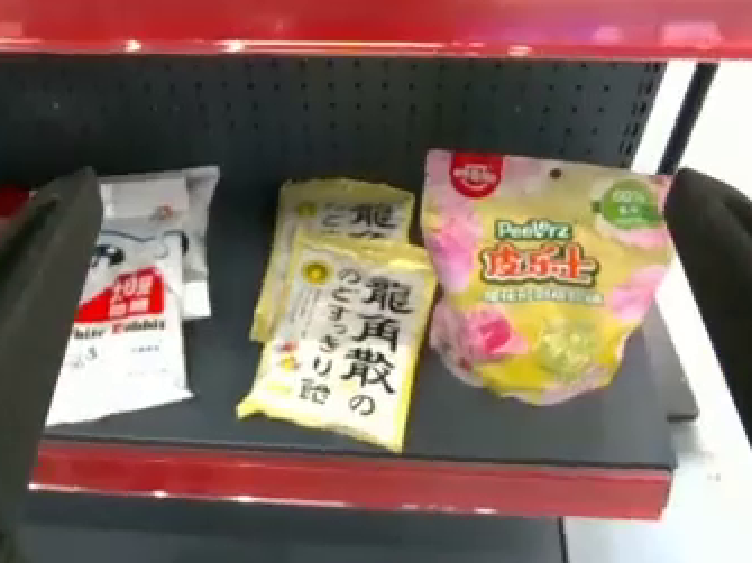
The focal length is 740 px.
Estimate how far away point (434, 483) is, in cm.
56.2
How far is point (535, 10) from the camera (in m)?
0.254
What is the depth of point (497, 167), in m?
0.491
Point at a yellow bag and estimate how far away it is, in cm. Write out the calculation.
Position in the image: (342, 351)
Opposite edges: (279, 320), (419, 352)
Apparent span = √((419 − 279)² + (352 − 320)²) = 144 px
Physical span ≈ 11.8 cm
Depth = focal length × physical span / apparent span = 740 × 11.8 / 144 = 60.6 cm
